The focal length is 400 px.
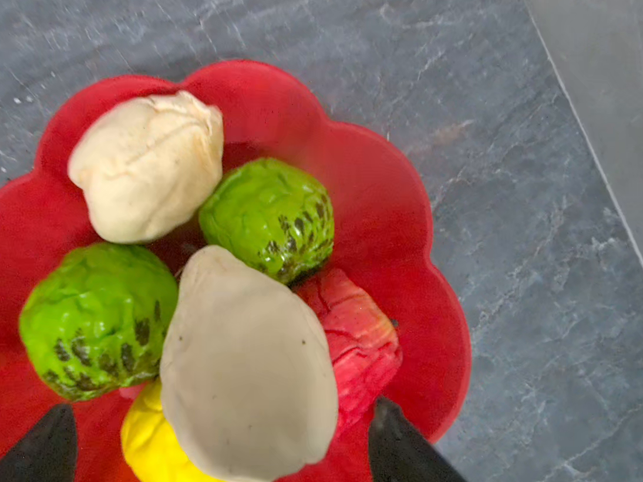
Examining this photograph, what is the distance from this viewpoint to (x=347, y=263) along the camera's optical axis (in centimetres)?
25.4

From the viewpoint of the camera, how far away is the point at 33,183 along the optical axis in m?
0.171

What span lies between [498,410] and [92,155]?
0.913 feet

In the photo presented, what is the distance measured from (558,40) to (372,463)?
0.427 m

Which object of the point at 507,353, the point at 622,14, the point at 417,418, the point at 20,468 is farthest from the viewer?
the point at 622,14

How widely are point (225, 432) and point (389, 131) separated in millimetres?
229

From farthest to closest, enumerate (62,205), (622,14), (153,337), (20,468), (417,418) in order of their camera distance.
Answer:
1. (622,14)
2. (417,418)
3. (62,205)
4. (153,337)
5. (20,468)

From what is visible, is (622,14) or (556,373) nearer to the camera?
(556,373)

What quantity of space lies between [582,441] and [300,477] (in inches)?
7.42

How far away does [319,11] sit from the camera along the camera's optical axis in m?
0.296

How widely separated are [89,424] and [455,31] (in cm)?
35.8

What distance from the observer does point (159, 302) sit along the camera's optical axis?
0.169 meters

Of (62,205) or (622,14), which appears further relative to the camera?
(622,14)

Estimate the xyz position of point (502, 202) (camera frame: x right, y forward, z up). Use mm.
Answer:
(122, 316, 28)

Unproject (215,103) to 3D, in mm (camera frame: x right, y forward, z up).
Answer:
(-62, 218, 75)

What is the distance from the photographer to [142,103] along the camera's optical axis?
0.174m

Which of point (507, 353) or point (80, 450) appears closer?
point (80, 450)

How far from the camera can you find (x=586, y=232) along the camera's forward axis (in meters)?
0.333

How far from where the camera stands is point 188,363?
13.1cm

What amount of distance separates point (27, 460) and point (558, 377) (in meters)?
0.315

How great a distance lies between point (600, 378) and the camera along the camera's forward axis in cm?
31.7

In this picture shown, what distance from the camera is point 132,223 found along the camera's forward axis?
17.3 centimetres

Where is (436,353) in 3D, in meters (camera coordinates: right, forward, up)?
(0.055, 0.232, -0.053)
